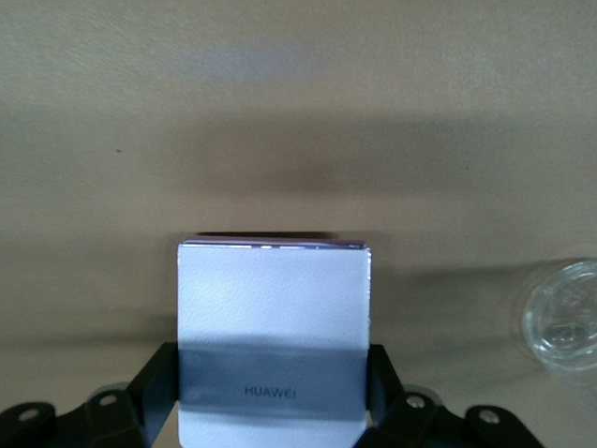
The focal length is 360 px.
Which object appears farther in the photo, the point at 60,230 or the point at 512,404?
the point at 512,404

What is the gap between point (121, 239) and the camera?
6.02 inches

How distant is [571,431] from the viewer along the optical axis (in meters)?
0.207

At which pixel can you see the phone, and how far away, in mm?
(272,319), 139 mm

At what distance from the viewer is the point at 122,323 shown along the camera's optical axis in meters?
0.165

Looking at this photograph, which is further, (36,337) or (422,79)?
(36,337)

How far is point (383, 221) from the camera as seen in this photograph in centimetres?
15.9

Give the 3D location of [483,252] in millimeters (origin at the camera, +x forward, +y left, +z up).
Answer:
(168, -86, -13)

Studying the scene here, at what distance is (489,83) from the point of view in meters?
0.145

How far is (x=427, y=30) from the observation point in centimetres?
13.8

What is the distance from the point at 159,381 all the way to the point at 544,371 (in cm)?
19.4

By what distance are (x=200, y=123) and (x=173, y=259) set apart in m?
0.059

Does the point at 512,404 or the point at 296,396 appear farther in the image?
the point at 512,404

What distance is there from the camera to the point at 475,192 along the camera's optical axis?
159 mm

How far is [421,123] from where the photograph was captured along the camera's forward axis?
0.148 m

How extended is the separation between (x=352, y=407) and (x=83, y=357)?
12.5cm

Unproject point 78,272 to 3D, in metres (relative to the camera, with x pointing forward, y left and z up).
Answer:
(0.156, 0.095, -0.021)

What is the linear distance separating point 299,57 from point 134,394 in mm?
131
